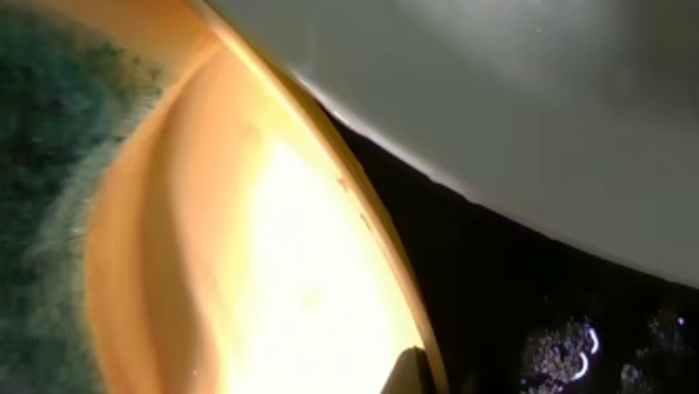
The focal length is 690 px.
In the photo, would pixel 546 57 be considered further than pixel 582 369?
No

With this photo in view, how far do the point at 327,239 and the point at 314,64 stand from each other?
27 mm

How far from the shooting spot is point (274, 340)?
0.346ft

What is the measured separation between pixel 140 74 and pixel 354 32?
28mm

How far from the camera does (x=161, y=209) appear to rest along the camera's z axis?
0.327 ft

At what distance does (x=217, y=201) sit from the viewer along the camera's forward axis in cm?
9.8

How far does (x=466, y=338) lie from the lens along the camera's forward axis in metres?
0.100

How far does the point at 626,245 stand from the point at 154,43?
63 mm

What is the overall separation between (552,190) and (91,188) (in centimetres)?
6.1

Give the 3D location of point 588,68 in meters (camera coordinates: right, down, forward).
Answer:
(0.028, -0.015, 0.078)

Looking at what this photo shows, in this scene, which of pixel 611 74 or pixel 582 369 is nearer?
pixel 611 74

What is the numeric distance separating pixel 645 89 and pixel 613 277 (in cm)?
2.8

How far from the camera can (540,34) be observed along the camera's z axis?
0.077 m

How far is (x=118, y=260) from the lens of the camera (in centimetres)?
10.2

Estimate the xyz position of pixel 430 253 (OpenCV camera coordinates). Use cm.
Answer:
(1.2, 0.8, 9.6)

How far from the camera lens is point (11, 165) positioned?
0.094 metres

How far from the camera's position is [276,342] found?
106 millimetres

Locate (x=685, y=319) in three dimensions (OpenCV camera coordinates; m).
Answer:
(0.046, 0.017, 0.090)

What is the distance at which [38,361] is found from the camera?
0.345ft

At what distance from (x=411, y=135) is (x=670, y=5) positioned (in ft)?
0.110
